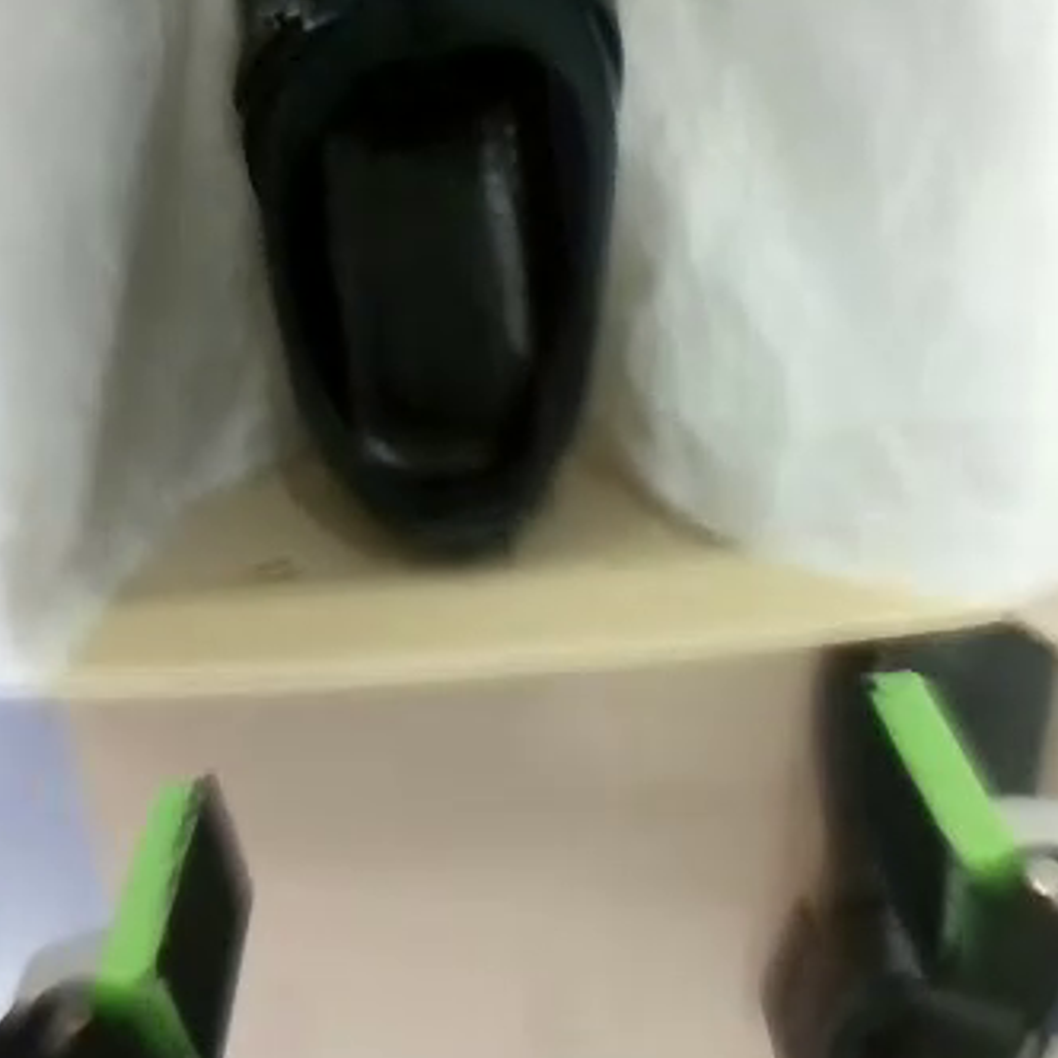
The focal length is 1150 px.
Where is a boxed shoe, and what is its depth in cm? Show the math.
Location: (428, 81)
Edges: (236, 87), (618, 70)
Span in the image = sqrt((618 - 236)^2 + (87 - 70)^2) = 382 px
Physical span ≈ 7.5 cm
Distance = focal length * physical span / span in the image = 1150 * 7.5 / 382 = 22.6 cm
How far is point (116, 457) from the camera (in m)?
0.238
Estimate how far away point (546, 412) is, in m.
0.239
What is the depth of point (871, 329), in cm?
22.5
